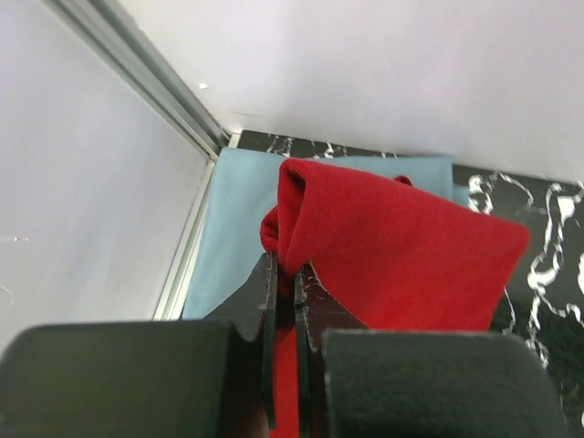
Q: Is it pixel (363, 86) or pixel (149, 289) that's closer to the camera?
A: Pixel (363, 86) is closer.
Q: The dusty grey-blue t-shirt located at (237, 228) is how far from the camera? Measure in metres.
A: I'd say 0.375 meters.
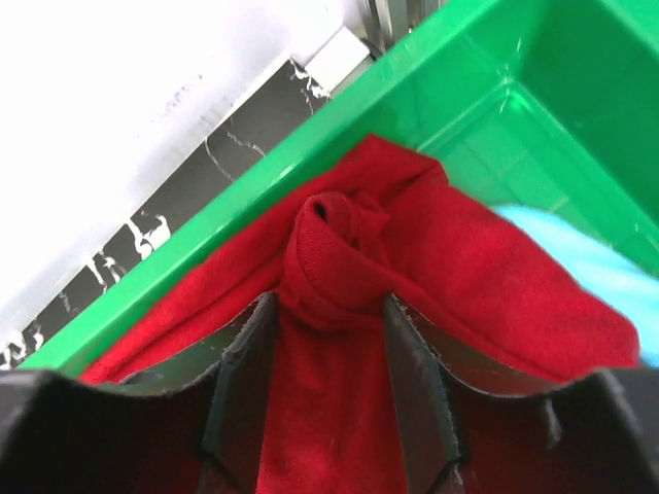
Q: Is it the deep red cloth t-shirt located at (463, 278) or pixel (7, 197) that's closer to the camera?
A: The deep red cloth t-shirt located at (463, 278) is closer.
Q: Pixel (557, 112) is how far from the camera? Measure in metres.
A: I'd say 0.165 meters.
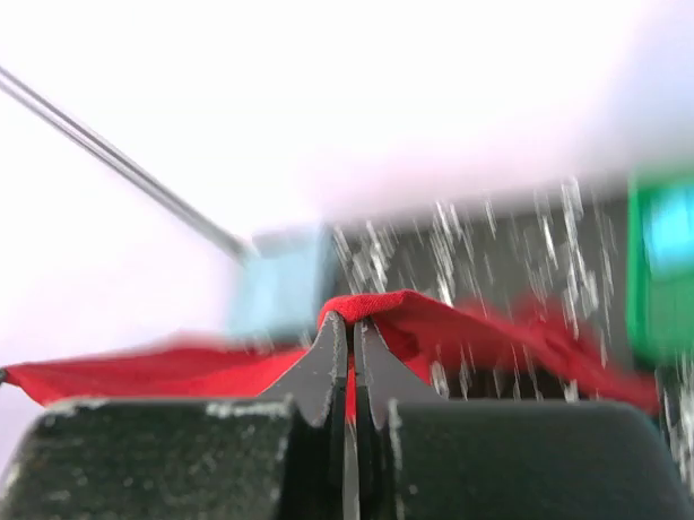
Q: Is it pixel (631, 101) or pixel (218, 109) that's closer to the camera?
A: Pixel (631, 101) is closer.
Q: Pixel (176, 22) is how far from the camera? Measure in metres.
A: I'd say 0.596 meters.
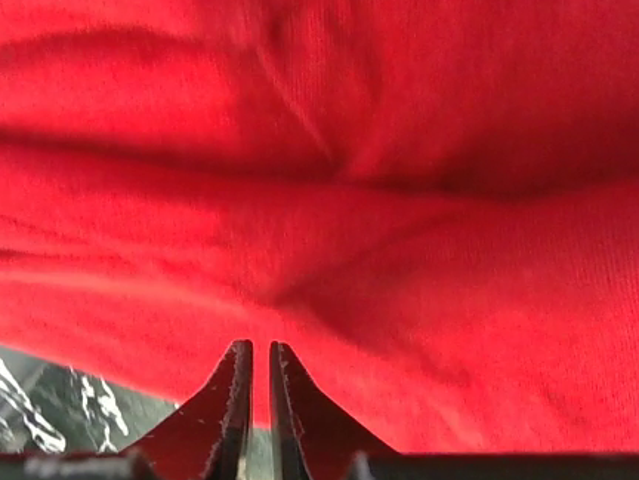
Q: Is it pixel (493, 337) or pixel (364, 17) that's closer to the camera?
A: Pixel (364, 17) is closer.
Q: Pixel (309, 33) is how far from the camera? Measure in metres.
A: I'd say 0.110 meters.
